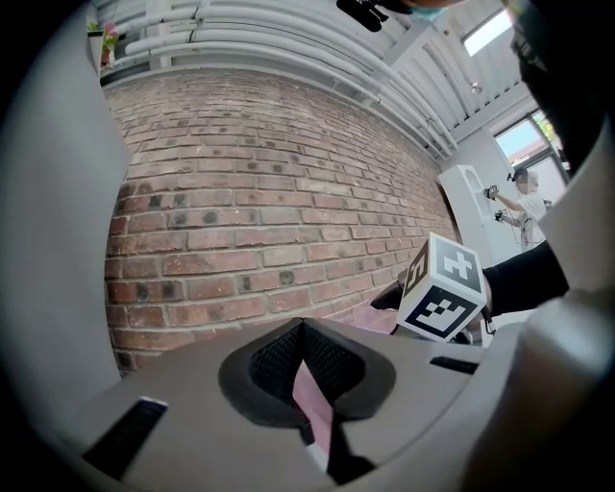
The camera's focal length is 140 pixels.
The camera is separated from the spot at pixel (x=421, y=186) by 97.4 centimeters.
The range from the camera to the spot at pixel (x=292, y=209) is 43.2 centimeters.
Looking through the camera, the spot at pixel (x=348, y=292) is about 43.8 centimeters away.
